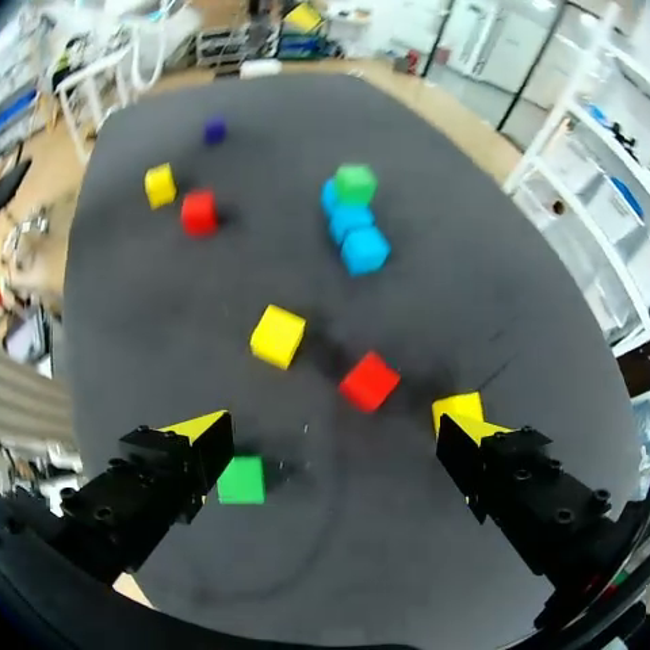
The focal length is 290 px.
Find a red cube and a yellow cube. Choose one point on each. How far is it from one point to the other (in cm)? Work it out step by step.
Red cube: at (371, 379), depth ≈ 19.6 cm
Yellow cube: at (275, 339), depth ≈ 19.5 cm
Offset in the image plane ≈ 7.3 cm
Depth offset = 19.6 - 19.5 = 0.1 cm
Total distance = sqrt(offset in the image plane^2 + depth offset^2) = sqrt(7.3^2 + 0.1^2) = 7.3 cm
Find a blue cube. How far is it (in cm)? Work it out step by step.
Location: (366, 249)
Opposite edges: (343, 261), (385, 240)
Apparent size = sqrt((385 - 343)^2 + (261 - 240)^2) = 47 px
Actual size ≈ 4.4 cm
Distance from the camera = focal length * actual size / apparent size = 290 * 4.4 / 47 = 27.1 cm
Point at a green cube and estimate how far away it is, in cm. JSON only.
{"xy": [243, 480], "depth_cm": 14.8}
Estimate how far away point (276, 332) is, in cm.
19.8
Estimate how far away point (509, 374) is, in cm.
25.7
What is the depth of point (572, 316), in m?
0.32
